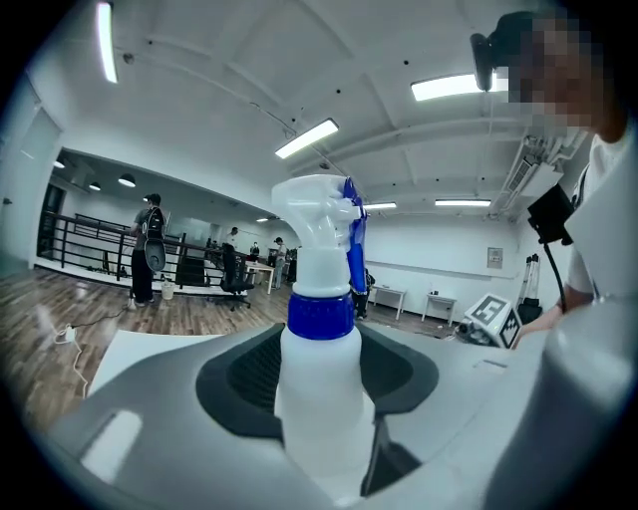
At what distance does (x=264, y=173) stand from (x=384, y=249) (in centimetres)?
408.7

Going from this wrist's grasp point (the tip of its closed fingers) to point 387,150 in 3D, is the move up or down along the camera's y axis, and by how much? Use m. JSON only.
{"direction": "up", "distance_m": 1.913}

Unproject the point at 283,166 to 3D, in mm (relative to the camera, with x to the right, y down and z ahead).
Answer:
(-911, -2289, 3644)

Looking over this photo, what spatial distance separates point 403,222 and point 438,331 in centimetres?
317.0

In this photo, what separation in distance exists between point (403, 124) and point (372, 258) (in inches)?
149.44

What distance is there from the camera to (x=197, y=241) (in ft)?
16.497

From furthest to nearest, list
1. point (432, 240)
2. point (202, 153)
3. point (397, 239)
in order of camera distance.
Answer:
point (397, 239) > point (432, 240) > point (202, 153)

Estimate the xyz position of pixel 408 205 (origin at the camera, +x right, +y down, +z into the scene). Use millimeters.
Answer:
(2622, -1356, 3869)

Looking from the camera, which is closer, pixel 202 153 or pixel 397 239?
pixel 202 153

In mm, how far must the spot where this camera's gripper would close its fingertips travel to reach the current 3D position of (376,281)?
4977

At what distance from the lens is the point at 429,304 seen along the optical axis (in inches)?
139.45

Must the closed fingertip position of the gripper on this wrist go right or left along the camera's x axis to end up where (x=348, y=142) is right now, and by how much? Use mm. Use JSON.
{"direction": "right", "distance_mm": 599}

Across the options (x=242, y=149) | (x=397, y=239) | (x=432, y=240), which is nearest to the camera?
(x=242, y=149)

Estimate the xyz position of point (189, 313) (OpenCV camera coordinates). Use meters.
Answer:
(-1.900, 0.910, 1.743)

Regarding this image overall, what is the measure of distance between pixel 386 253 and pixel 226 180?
4.739 metres

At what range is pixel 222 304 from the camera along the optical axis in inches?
96.33

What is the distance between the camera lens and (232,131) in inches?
92.60

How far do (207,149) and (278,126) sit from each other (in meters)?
1.498

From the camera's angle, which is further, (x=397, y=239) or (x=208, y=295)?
(x=397, y=239)

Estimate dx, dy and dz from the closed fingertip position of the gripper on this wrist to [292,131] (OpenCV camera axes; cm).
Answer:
(-38.1, -184.8, 175.5)

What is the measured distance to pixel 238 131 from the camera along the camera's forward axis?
94.72 inches

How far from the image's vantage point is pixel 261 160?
10.412 ft

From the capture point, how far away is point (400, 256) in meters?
4.240

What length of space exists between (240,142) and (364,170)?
9.384ft

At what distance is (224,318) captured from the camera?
1.978 metres

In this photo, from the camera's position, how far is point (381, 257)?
181.11 inches

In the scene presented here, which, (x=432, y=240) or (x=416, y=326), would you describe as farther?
(x=432, y=240)
